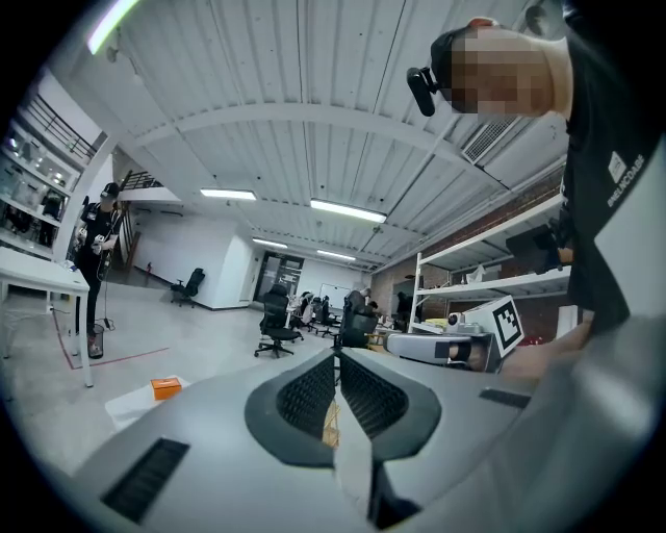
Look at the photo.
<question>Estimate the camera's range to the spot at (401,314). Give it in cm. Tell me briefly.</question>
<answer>264 centimeters.</answer>
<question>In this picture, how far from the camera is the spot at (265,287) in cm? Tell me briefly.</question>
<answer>It's roughly 515 centimeters from the lens.</answer>
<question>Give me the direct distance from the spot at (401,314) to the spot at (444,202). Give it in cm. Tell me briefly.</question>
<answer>Straight line: 205 centimeters.</answer>
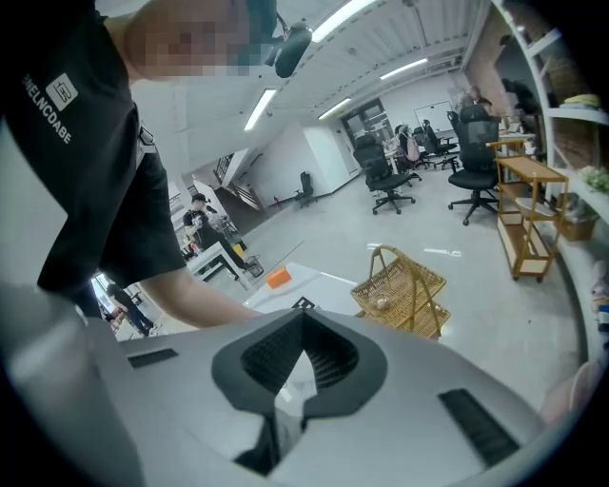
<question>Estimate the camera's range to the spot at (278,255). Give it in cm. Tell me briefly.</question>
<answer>242 centimeters.</answer>
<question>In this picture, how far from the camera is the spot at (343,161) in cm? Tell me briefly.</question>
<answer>It's roughly 496 centimeters from the lens.</answer>
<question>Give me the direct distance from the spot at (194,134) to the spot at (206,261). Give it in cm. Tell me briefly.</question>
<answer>Straight line: 267 centimeters.</answer>
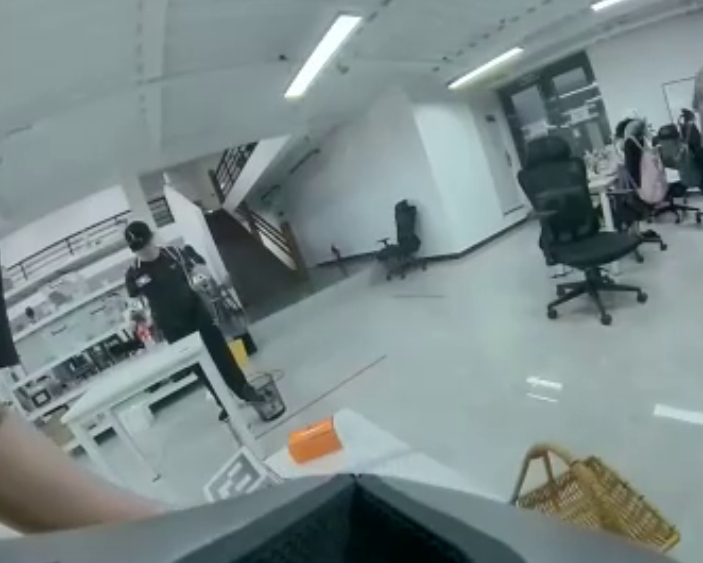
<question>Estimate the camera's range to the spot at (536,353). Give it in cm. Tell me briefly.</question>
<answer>165 centimeters.</answer>
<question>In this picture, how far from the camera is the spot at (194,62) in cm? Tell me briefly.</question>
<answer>It's roughly 236 centimeters from the lens.</answer>
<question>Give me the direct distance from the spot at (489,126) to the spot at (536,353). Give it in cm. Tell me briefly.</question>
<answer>Straight line: 489 centimeters.</answer>
